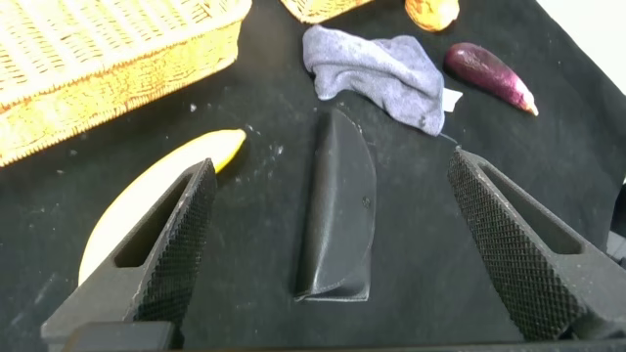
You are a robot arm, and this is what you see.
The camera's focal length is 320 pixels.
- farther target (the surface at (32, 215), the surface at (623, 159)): The surface at (623, 159)
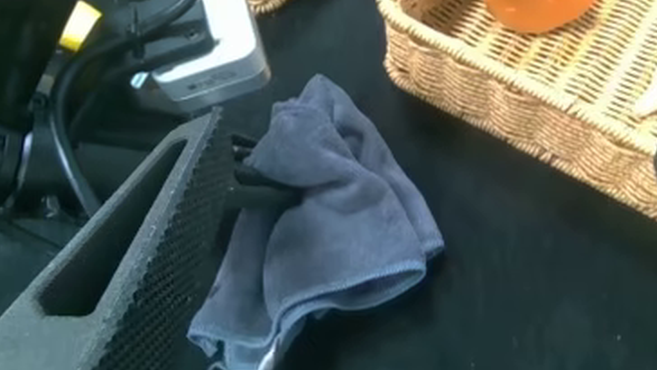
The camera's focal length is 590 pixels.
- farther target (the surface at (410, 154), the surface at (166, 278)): The surface at (410, 154)
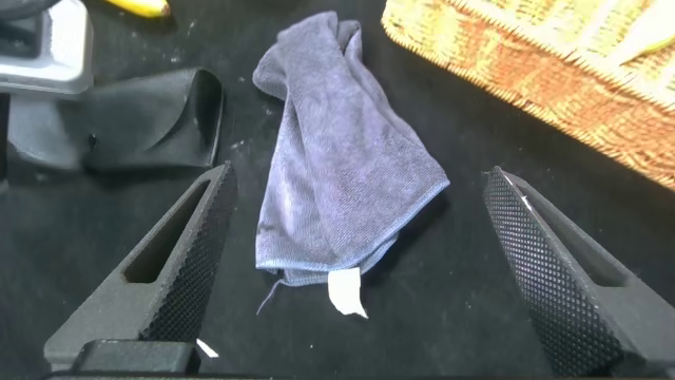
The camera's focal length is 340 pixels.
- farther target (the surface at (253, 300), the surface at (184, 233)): The surface at (253, 300)
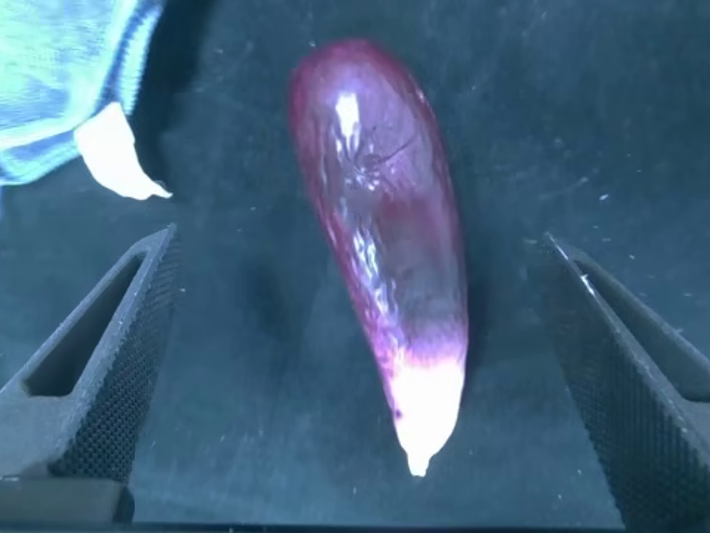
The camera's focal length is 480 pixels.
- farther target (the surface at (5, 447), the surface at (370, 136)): The surface at (370, 136)
